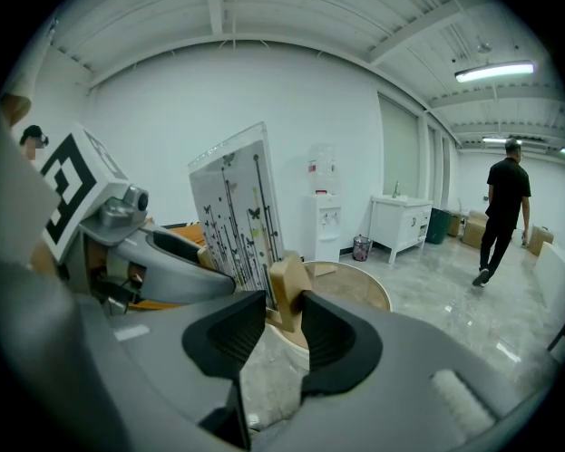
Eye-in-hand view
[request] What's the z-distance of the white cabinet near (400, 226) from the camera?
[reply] 1.239 meters.
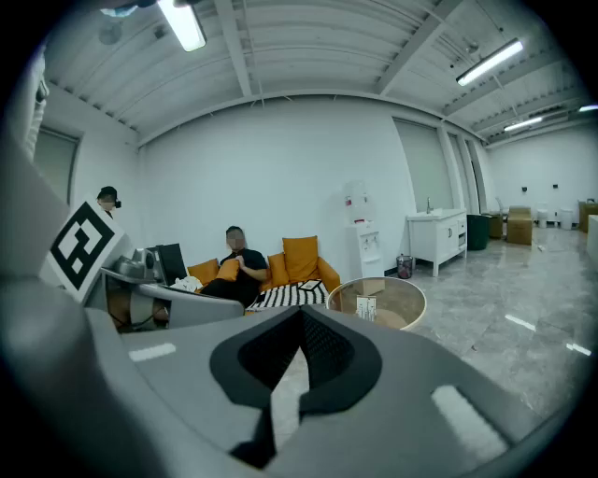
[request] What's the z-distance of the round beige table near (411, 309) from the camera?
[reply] 0.661 meters.
